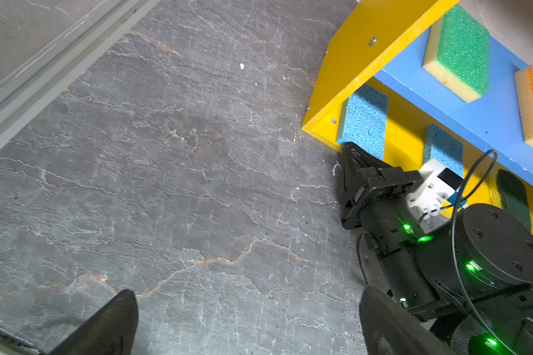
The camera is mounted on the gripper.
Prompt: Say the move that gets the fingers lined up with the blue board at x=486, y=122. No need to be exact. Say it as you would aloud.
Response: right: twenty-eight centimetres / up: zero centimetres

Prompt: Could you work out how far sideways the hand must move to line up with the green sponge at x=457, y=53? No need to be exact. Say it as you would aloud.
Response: right: twenty-three centimetres

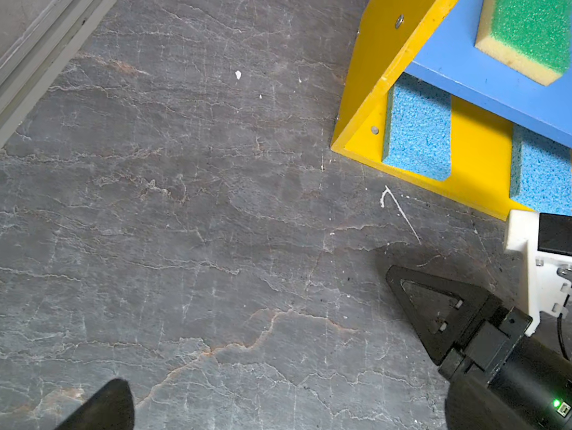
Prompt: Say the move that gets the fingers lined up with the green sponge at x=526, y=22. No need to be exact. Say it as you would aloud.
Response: right: nineteen centimetres / up: eight centimetres

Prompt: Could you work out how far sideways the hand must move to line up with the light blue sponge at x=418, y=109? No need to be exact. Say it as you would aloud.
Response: right: fifteen centimetres

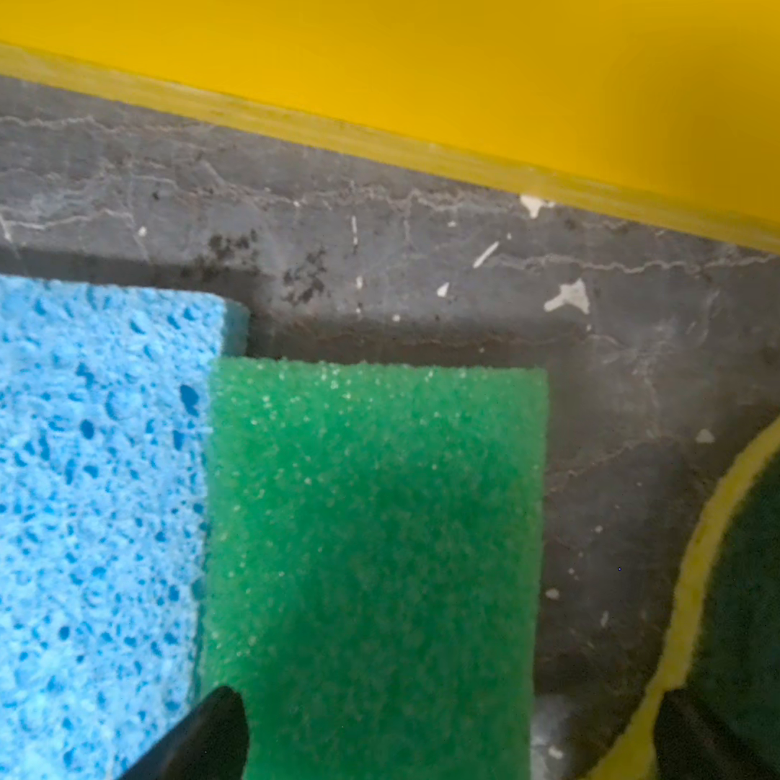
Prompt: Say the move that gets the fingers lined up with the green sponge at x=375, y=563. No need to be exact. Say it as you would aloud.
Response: left: one centimetre / up: two centimetres

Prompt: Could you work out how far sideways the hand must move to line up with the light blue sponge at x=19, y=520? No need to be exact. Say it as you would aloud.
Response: left: nine centimetres

